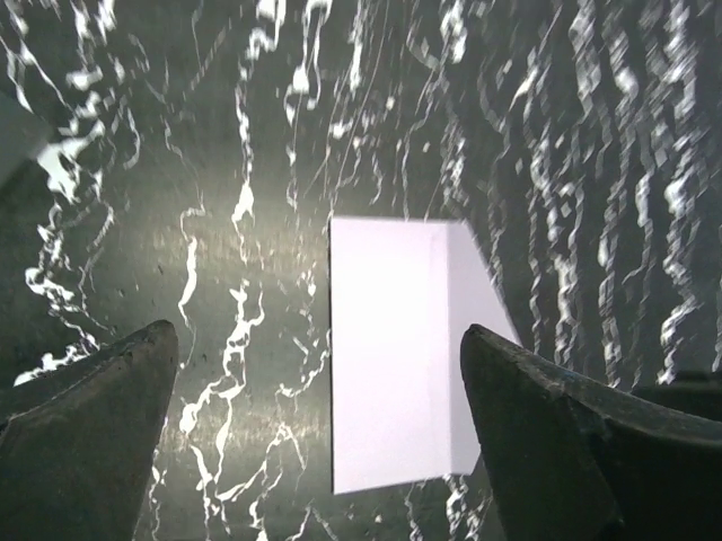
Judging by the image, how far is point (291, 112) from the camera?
15.02 inches

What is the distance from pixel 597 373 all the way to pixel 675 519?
0.491 m

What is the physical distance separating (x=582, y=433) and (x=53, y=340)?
0.327 m

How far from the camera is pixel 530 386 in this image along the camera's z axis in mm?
103

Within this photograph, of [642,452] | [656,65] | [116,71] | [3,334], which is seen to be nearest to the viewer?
[642,452]

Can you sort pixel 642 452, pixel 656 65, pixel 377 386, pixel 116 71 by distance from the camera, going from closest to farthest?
pixel 642 452 < pixel 116 71 < pixel 377 386 < pixel 656 65

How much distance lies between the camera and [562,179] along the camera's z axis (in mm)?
498

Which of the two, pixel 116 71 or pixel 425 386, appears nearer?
pixel 116 71

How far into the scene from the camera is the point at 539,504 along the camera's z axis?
0.099 meters

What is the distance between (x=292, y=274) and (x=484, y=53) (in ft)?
0.917

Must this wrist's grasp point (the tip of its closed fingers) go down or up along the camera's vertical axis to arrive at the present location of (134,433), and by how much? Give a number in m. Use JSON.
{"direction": "down", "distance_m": 0.020}

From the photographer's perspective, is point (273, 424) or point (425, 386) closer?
point (273, 424)

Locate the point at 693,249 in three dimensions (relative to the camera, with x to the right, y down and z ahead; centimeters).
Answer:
(37.6, -2.3, 57.7)

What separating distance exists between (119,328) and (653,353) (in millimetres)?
532

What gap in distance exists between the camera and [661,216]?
1.828 ft

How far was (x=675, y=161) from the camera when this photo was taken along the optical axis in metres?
0.571

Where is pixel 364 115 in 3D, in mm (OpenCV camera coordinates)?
(3, -129, 409)

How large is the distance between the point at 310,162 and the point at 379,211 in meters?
0.070

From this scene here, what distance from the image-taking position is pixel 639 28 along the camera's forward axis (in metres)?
0.554

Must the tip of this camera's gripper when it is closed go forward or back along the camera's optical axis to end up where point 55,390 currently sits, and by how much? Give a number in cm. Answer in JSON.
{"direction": "back", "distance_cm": 6.2}

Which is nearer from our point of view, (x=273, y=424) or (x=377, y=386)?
(x=273, y=424)

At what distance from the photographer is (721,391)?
317 millimetres

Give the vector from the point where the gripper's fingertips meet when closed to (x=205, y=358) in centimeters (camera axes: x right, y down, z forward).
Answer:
(-10.0, 4.5, 19.8)

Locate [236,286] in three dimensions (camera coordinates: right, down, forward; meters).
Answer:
(-0.093, 0.012, 0.358)

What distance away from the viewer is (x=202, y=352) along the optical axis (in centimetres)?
34.6

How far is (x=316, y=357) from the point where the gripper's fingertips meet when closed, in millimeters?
240

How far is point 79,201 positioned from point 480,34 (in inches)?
14.83
